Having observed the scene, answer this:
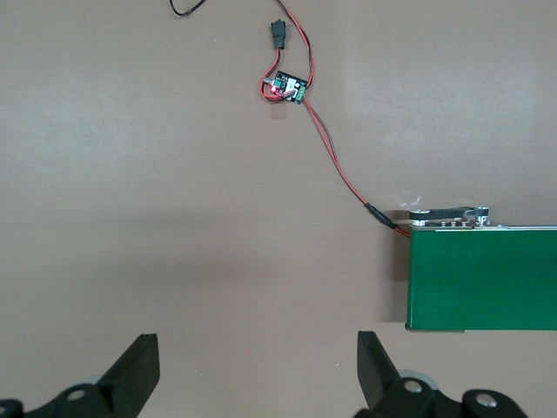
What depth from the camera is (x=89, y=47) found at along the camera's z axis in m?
0.52

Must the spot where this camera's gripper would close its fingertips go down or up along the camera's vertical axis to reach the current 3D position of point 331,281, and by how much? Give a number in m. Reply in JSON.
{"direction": "down", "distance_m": 0.052}

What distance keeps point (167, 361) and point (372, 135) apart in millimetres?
520

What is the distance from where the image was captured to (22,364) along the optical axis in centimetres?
60.9

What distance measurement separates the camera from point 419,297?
0.48 m

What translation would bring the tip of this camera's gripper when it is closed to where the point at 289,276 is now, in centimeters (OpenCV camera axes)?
(2.4, 4.3, 39.7)

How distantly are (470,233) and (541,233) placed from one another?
0.313 feet

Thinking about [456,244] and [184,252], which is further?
[184,252]

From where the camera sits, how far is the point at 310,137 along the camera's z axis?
526 millimetres

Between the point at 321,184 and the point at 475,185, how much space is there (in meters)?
0.24

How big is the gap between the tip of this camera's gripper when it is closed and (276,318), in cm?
42.6

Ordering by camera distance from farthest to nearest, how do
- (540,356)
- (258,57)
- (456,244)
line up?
(540,356) > (258,57) > (456,244)

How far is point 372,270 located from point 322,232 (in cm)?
10.4

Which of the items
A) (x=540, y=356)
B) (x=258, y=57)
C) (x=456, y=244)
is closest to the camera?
(x=456, y=244)

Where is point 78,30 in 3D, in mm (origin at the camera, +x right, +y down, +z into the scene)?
(-314, -282, 518)

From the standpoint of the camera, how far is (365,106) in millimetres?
515

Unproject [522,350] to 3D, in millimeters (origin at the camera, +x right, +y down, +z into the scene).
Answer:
(405, 231, 561)

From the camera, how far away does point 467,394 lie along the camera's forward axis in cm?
9.9

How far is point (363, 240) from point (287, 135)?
0.681 ft

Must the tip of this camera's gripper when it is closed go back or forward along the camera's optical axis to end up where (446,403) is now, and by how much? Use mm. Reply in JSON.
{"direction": "back", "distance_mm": 61}

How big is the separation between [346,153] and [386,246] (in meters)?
0.16

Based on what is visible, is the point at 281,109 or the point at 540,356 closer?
the point at 281,109

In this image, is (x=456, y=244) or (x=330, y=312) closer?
(x=456, y=244)

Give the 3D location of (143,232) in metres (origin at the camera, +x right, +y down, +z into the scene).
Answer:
(-0.230, 0.034, 0.562)

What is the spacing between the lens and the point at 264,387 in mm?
595

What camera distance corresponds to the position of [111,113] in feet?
1.75

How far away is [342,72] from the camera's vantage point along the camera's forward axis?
0.51 m
